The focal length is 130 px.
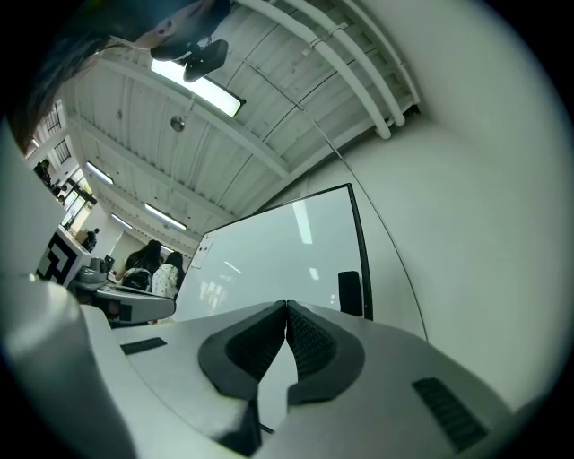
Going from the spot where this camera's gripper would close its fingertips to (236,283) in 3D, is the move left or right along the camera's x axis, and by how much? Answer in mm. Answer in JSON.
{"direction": "left", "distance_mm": 220}

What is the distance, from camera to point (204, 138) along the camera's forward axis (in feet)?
4.851

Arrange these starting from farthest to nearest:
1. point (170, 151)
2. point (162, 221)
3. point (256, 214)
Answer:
1. point (162, 221)
2. point (170, 151)
3. point (256, 214)

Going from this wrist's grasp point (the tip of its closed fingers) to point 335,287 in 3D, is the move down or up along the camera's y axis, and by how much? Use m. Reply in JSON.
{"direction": "down", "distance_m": 0.102}

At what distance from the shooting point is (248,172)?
6.262 feet

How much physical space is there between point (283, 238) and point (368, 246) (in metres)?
0.477

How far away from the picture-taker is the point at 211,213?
2.547m

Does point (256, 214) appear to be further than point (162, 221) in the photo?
No

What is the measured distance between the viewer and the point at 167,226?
3.109 m

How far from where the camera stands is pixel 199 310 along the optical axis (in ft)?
1.936

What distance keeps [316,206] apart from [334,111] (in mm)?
1328

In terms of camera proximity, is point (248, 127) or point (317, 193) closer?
point (317, 193)

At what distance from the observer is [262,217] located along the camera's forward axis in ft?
2.477

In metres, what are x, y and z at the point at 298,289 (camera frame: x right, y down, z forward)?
(0.037, 0.182, 0.412)

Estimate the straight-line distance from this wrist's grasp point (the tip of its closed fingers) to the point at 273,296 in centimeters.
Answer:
37.9

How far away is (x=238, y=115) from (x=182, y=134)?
939mm

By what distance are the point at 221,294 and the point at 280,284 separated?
32.9cm

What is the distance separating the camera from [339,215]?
48.5 centimetres

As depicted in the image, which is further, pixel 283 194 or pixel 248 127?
pixel 283 194

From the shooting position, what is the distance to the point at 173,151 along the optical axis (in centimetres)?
162.2

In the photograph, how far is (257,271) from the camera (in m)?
0.547

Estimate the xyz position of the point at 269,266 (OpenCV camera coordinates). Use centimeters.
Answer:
(-6.8, 13.9, 52.9)

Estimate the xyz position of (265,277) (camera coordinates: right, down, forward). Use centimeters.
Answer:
(-8.4, 17.7, 50.8)

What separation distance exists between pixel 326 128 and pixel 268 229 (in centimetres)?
140.1

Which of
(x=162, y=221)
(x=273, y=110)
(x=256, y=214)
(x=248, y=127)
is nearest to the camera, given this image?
(x=256, y=214)

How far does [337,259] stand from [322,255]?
0.181 ft

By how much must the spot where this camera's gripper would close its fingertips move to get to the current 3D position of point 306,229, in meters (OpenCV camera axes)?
(0.085, -0.060, 0.429)
